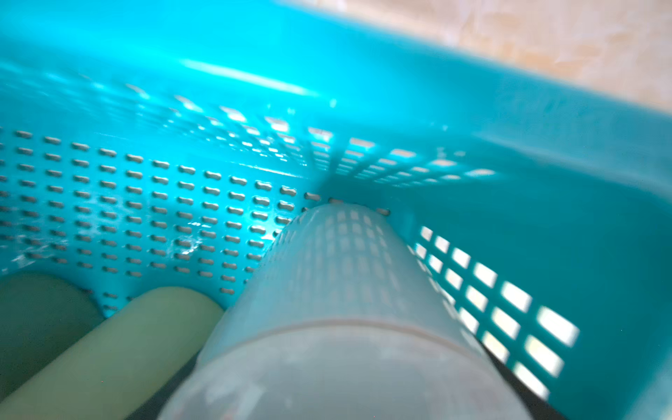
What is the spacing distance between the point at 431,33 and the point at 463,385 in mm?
155

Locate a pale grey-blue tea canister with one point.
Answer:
(338,277)

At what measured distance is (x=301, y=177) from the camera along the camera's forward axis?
0.145 m

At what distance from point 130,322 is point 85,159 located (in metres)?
0.094

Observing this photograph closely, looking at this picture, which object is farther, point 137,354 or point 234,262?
point 234,262

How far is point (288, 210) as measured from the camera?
0.492 feet

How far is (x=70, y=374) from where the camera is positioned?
0.322 feet

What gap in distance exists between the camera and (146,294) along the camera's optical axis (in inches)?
5.85

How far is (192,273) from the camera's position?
0.158m

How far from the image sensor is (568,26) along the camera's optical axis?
13.6 centimetres

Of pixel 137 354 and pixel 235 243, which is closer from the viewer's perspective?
pixel 137 354

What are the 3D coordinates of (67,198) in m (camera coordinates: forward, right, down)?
(0.144, -0.166, -0.005)

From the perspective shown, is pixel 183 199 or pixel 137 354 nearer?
pixel 137 354

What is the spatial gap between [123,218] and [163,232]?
2.5 cm

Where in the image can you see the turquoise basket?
(545, 145)

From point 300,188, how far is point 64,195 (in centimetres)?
14.4

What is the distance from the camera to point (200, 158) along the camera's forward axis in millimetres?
141

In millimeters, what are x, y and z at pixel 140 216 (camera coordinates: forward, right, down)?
(148, -125, 6)

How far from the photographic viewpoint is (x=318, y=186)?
0.146m
